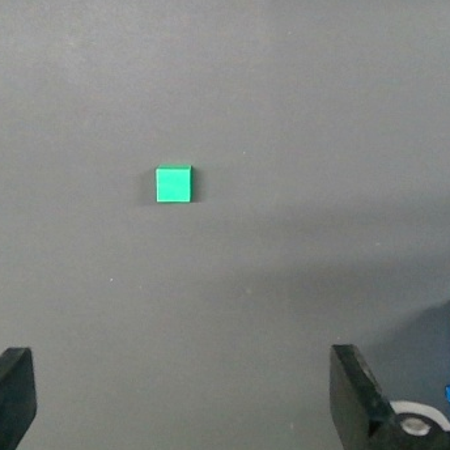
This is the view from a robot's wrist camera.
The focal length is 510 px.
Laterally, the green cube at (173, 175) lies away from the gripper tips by 0.035 m left.
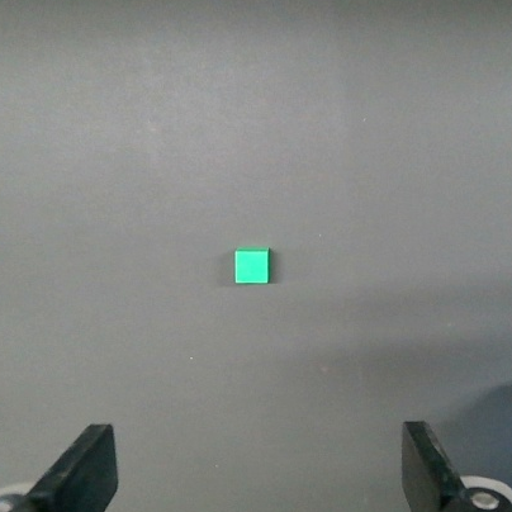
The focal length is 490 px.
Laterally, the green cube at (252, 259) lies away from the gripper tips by 0.032 m left.
